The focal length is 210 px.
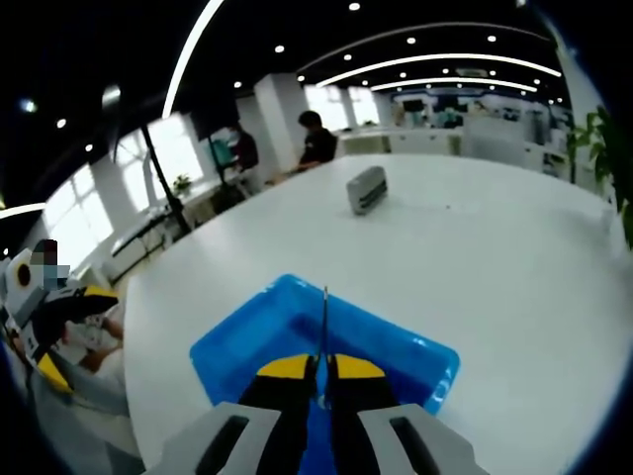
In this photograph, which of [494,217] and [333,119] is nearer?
[494,217]

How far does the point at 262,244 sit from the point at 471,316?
13.87 inches

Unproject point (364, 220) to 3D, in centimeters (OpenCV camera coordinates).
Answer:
(8.1, -5.9, 36.8)

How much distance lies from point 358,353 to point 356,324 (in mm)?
36

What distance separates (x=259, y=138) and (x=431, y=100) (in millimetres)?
4082

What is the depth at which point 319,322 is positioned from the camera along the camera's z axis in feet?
0.62

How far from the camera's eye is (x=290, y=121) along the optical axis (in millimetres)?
3088

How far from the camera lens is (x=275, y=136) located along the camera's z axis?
3.35 m

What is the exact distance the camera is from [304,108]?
125.48 inches

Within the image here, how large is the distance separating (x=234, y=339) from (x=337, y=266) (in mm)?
160

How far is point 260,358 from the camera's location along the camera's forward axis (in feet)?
0.59

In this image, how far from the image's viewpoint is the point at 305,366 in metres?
0.09

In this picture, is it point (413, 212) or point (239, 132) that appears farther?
point (239, 132)

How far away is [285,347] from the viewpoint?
0.607 feet

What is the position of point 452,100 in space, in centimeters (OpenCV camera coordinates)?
(294.8, -338.6, 299.6)

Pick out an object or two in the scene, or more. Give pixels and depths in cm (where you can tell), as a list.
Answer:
- tweezers (324,322)
- container (247,332): 17.7 cm

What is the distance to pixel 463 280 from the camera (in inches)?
7.66

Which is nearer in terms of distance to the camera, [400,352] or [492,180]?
[400,352]
